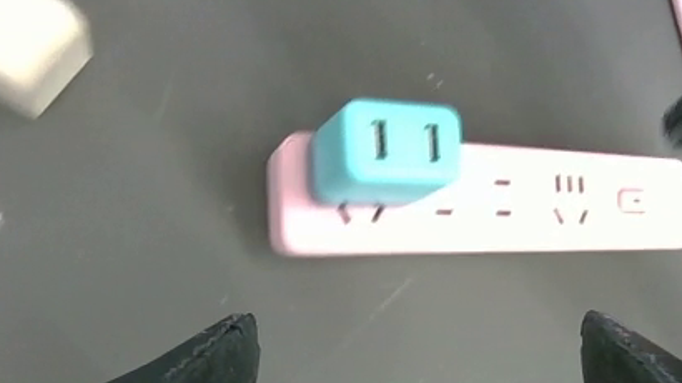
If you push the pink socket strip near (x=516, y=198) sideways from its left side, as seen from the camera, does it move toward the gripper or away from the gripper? Away from the gripper
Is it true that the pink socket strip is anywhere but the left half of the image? Yes
